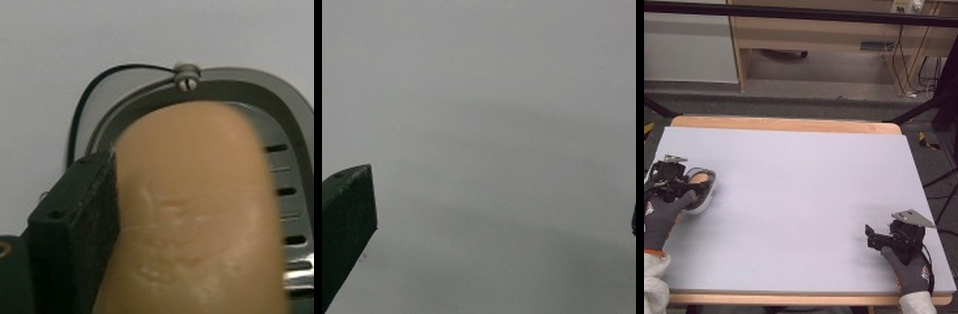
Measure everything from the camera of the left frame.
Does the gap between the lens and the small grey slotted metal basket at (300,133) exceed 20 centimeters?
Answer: no
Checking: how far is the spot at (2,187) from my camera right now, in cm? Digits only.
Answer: 16.6
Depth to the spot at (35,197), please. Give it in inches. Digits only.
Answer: 6.5
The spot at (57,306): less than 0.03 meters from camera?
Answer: no
